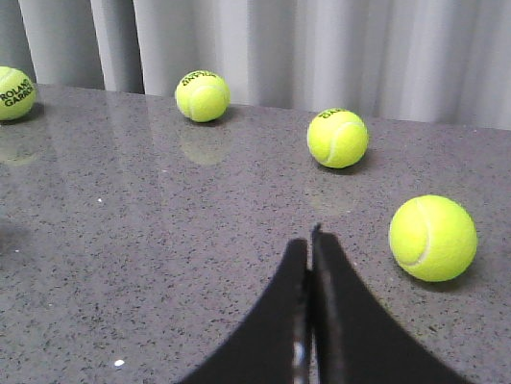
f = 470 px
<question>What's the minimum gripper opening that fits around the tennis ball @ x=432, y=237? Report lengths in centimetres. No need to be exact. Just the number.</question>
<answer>7</answer>
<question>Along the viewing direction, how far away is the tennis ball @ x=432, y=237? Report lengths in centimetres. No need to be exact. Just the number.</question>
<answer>35</answer>
